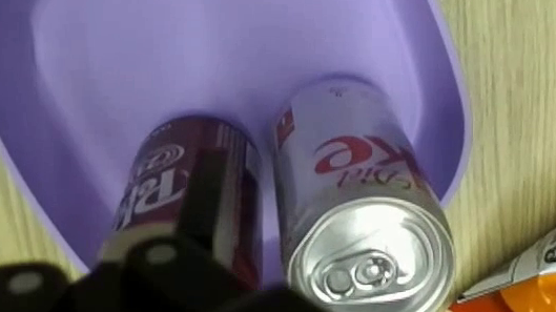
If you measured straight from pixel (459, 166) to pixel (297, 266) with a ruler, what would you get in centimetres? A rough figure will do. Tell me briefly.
Just about 11 cm.

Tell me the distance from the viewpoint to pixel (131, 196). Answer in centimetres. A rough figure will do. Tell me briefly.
Looks like 30 cm.

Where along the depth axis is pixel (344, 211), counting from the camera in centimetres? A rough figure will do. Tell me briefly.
About 24 cm from the camera.

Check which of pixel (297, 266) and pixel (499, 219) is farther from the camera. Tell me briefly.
The more distant is pixel (499, 219).

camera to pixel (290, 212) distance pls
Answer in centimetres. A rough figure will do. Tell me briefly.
It's roughly 26 cm from the lens.

